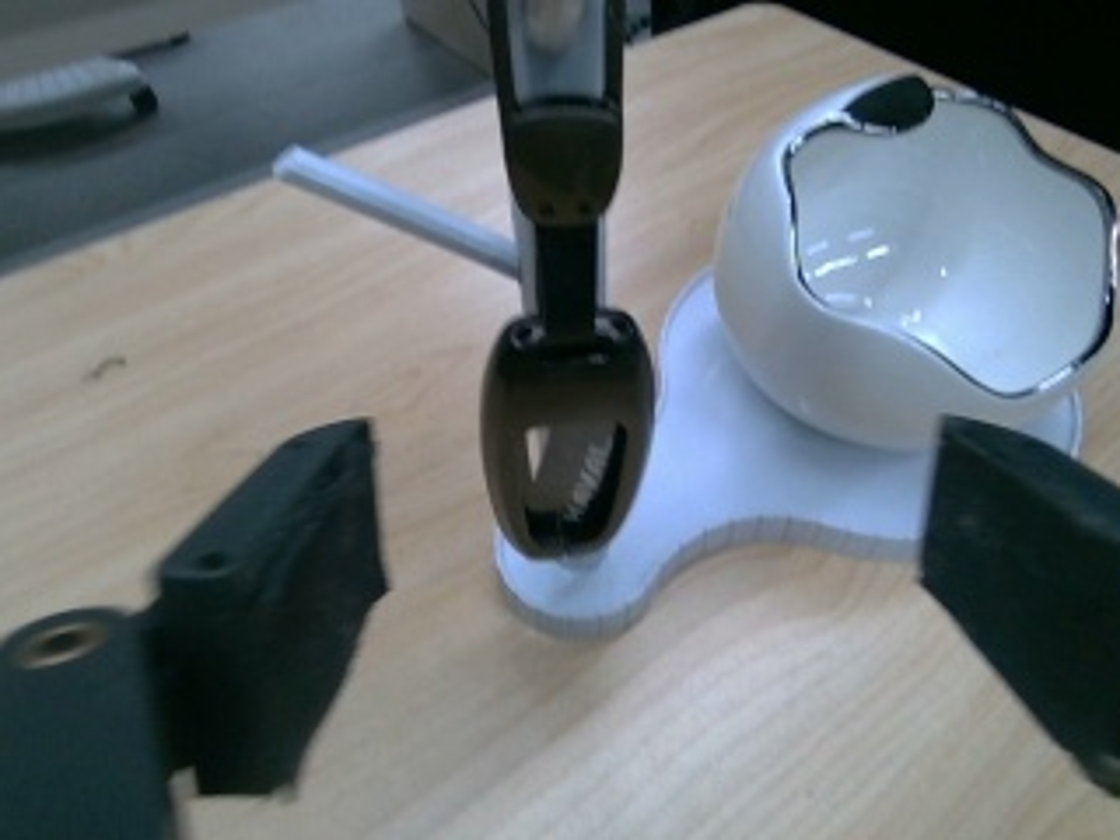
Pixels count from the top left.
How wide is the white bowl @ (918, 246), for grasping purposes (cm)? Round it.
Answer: ~12 centimeters
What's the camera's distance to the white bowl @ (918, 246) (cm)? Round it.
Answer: ~31 centimeters
